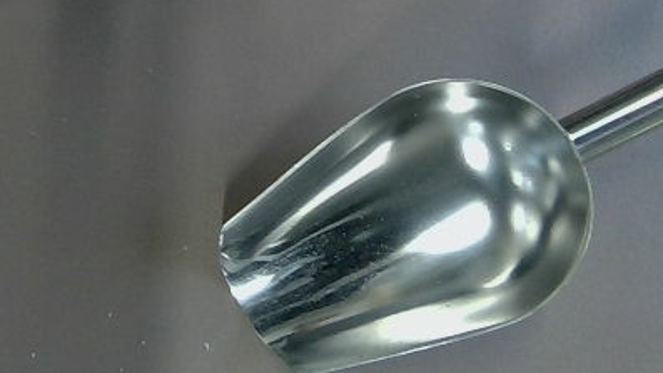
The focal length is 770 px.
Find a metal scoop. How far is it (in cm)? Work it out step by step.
Position in the image: (433, 223)
Edge pixels: (490, 84), (548, 299)
Apparent size = sqrt((548 - 490)^2 + (299 - 84)^2) = 223 px
True size ≈ 8.4 cm
Distance = focal length * true size / apparent size = 770 * 8.4 / 223 = 29.0 cm
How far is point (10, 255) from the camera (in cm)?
33.3
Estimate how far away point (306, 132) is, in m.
0.330
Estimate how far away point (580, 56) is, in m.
0.328
